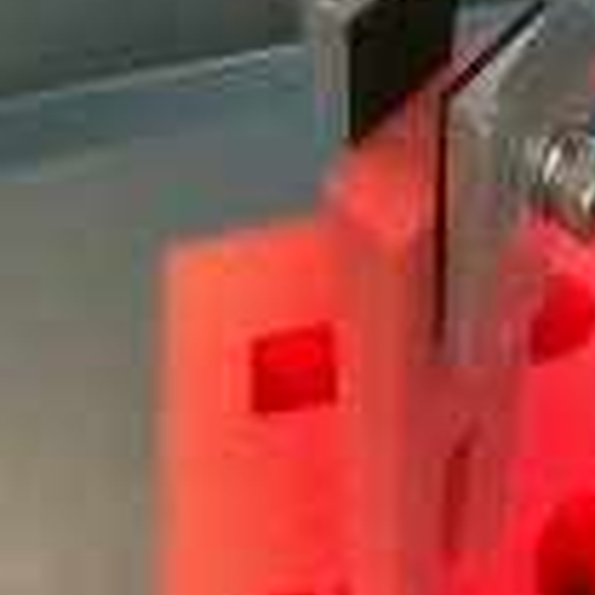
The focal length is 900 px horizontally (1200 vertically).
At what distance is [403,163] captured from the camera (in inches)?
5.22

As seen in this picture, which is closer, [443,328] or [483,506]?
[443,328]

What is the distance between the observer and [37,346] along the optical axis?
367mm

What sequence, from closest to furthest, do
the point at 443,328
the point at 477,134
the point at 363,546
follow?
the point at 477,134
the point at 443,328
the point at 363,546

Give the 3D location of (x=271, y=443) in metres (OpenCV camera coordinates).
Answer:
(-0.007, 0.033, 0.267)

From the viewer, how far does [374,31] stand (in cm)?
13.0

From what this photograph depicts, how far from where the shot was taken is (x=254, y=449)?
26.8 cm

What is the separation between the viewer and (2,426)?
349mm

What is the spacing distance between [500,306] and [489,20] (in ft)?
1.027

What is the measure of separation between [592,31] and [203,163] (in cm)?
31.4

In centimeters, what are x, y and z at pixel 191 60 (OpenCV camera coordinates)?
(-4.9, -8.3, 44.2)

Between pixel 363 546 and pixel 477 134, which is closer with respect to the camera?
pixel 477 134

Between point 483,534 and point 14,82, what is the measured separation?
0.322 meters

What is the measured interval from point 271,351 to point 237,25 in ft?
0.591

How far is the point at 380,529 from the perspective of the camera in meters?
0.170

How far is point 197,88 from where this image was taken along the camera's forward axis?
435 mm

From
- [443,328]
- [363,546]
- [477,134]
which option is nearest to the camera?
[477,134]

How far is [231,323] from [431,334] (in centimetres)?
15.8

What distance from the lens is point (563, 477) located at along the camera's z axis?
0.247 metres

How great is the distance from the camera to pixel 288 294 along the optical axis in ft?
0.972

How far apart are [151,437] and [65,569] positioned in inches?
1.87

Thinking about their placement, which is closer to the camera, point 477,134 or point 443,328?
point 477,134

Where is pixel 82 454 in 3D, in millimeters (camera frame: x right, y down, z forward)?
(-79, 44, 337)
